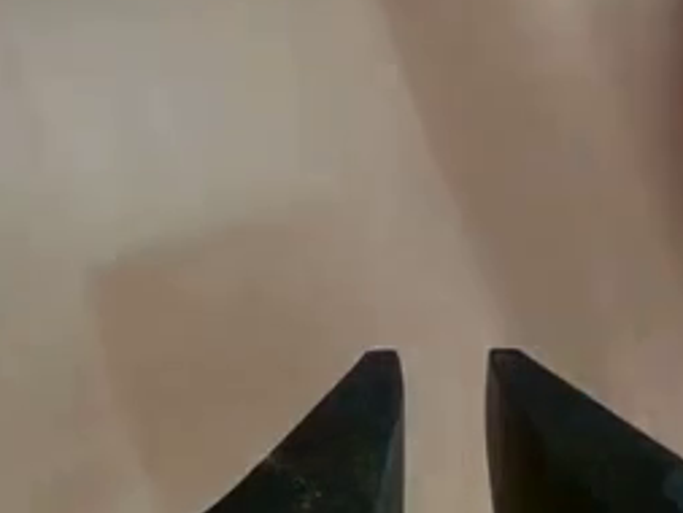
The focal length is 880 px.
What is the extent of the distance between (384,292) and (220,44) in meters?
0.054

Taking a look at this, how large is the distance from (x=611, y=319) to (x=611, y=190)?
0.088 ft

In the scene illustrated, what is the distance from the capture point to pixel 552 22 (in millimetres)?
176

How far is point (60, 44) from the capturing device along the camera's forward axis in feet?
0.487

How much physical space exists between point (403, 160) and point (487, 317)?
0.034 m

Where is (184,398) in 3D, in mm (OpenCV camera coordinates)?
(-27, 24, 152)

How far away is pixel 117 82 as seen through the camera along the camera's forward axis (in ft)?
0.496

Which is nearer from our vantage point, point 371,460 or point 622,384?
point 371,460

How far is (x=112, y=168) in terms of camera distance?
150 mm

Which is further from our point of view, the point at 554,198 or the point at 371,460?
the point at 554,198

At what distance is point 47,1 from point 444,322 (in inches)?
3.58

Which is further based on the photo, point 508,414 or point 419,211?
point 419,211

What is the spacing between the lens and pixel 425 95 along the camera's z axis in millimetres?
168

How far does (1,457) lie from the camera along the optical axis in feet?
0.471

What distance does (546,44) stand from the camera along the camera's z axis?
0.577 feet

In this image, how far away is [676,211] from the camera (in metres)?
0.183

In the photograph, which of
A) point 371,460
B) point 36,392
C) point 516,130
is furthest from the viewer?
point 516,130

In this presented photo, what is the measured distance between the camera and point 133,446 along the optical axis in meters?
0.150

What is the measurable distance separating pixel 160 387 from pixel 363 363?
6.0 cm

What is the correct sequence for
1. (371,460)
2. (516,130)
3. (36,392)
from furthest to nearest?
(516,130) → (36,392) → (371,460)

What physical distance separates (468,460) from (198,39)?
0.093 m

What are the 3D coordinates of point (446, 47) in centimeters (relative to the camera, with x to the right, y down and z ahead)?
(2.1, -4.1, 16.9)

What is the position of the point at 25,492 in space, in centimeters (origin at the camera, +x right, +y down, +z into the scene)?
(-5.1, 3.8, 14.5)
